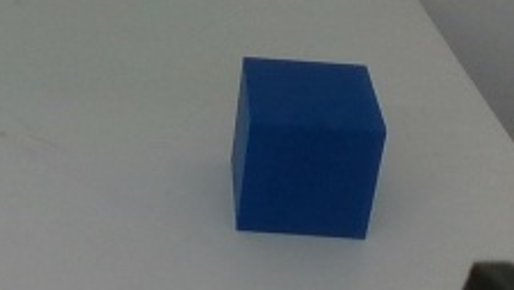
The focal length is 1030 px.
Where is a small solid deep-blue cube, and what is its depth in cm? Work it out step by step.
Position in the image: (311, 122)
Edge pixels: (302, 234), (315, 63)
Size in the image = √((315 - 302)² + (234 - 63)²) = 171 px
Physical size ≈ 6.7 cm
Distance = focal length × physical size / size in the image = 1030 × 6.7 / 171 = 40.4 cm
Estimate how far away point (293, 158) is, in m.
0.375
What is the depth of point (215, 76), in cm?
50.3
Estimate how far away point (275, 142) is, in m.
0.372
